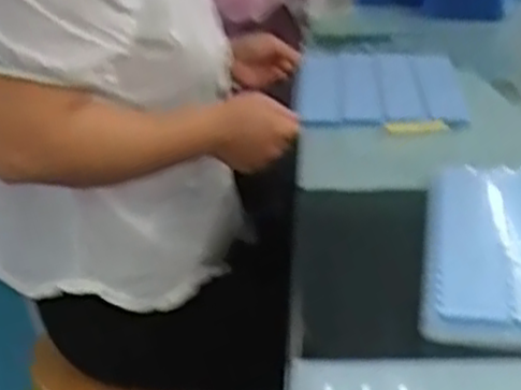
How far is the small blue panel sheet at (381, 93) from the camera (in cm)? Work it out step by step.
Edge pixels: (296, 87), (461, 90)
Actual size: about 20.0 cm
Apparent size = sqrt((461 - 296)^2 + (90 - 87)^2) = 165 px
Focal length: about 800 px
Distance from the camera = focal length * actual size / apparent size = 800 * 20.0 / 165 = 97.0 cm
